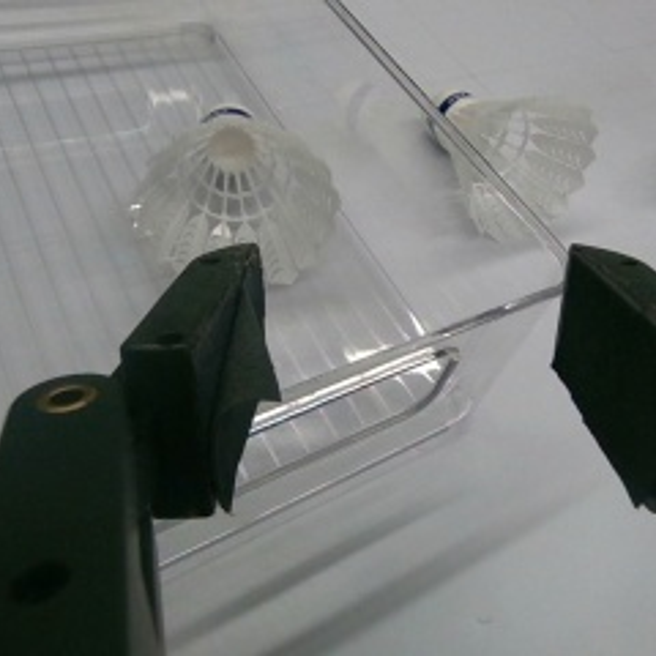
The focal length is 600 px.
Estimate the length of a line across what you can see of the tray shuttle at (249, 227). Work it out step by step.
Real span ≈ 6.3 cm
Opposite edges: (184, 135), (287, 282)
Span in the image = sqrt((287 - 184)^2 + (282 - 135)^2) = 179 px
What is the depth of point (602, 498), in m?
0.200
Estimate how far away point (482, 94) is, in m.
0.330
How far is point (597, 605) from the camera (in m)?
0.179
